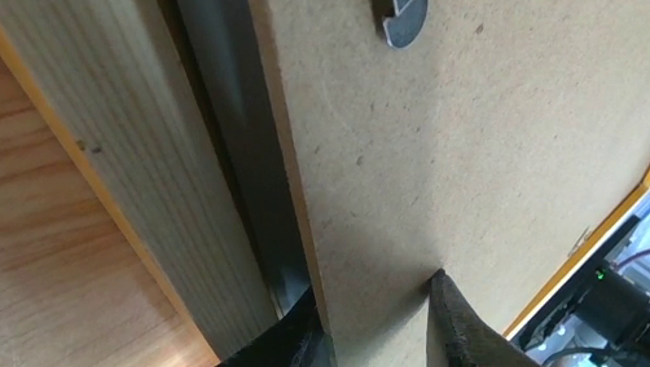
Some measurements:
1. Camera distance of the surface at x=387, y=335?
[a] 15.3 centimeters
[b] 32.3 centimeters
[a] 15.3 centimeters
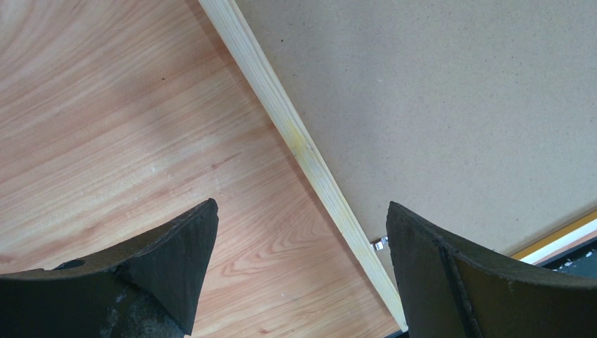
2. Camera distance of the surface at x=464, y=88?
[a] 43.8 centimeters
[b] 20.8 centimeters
[b] 20.8 centimeters
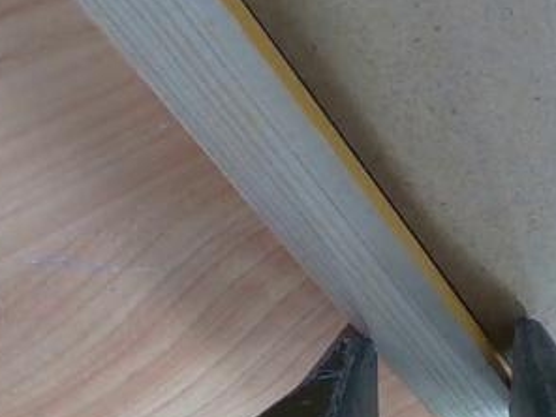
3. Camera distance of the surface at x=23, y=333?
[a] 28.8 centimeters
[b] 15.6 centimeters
[b] 15.6 centimeters
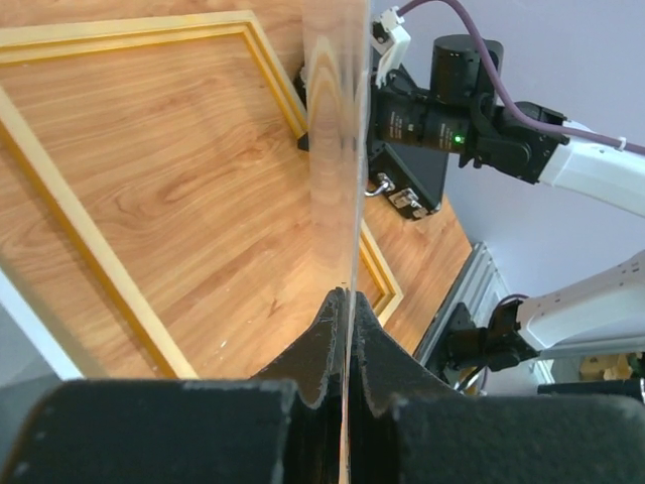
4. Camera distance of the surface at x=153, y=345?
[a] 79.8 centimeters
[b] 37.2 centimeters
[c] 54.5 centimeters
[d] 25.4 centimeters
[b] 37.2 centimeters
